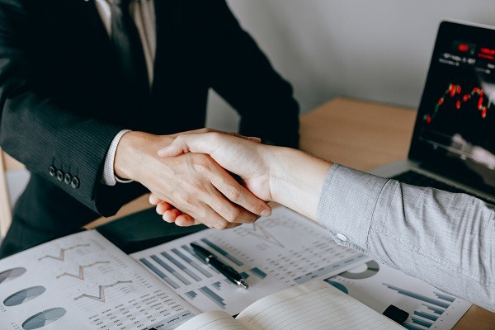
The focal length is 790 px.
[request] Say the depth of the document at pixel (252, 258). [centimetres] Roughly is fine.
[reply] 94 cm.
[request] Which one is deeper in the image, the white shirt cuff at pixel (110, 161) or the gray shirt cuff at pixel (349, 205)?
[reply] The white shirt cuff.
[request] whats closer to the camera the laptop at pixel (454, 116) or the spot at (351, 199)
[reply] The spot at (351, 199).
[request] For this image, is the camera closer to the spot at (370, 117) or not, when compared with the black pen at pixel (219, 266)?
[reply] No.
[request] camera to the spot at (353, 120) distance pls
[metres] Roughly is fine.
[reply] 1.45 m.
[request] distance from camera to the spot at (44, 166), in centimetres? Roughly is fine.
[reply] 104 cm.
